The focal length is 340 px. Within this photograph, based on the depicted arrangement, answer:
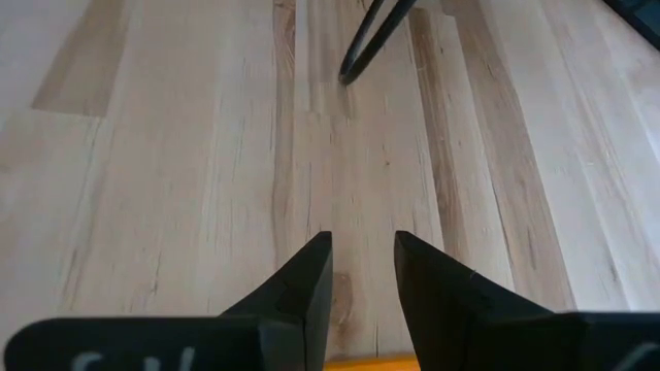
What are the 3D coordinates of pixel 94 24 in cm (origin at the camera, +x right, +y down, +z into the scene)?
(-13.1, -8.7, 17.8)

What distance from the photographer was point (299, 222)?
171 millimetres

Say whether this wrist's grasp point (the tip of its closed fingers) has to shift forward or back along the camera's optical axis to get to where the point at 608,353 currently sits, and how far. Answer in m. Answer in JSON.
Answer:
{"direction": "back", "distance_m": 0.073}

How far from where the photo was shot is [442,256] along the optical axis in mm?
84

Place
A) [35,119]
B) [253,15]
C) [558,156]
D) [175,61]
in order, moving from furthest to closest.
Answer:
[558,156] → [253,15] → [175,61] → [35,119]

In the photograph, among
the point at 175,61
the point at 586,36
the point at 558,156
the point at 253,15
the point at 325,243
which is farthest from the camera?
the point at 586,36

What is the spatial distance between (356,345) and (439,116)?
0.497 feet

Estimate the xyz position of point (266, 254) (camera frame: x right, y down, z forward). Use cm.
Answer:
(-3.4, 3.3, 16.0)

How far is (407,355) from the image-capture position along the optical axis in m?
0.162

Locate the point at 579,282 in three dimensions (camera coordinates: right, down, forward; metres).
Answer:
(0.151, 0.061, 0.207)

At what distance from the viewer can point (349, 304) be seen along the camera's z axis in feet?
0.533

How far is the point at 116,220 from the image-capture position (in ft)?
0.482

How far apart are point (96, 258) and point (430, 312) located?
0.139 meters

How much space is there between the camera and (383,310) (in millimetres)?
166

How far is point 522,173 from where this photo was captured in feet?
0.745

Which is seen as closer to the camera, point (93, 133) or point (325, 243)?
point (325, 243)

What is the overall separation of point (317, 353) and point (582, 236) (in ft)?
0.736

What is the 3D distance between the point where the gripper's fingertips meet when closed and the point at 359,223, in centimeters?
7.1

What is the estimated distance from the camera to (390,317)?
0.166m

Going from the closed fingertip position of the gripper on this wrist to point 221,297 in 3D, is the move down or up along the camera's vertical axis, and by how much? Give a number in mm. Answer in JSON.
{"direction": "down", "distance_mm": 31}

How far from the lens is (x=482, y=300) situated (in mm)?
61

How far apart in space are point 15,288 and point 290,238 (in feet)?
0.358

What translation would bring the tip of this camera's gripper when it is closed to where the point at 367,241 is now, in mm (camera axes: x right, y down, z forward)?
(5, 11, 68)

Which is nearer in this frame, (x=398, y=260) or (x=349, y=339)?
(x=398, y=260)

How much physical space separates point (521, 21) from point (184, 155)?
302 millimetres

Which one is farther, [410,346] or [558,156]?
[558,156]

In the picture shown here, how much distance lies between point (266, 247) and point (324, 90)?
10.2 centimetres
